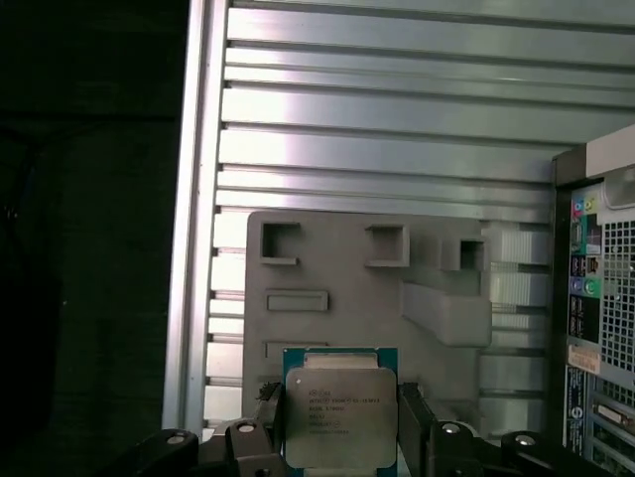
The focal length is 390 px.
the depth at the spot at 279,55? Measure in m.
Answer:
about 0.374m
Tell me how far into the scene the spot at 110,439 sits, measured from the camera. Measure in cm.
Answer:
about 117.5cm
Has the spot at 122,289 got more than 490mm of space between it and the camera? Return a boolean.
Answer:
true
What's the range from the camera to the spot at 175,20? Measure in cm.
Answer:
about 119.5cm
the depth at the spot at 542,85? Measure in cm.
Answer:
about 37.7cm
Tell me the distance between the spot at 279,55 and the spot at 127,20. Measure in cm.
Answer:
about 110.9cm
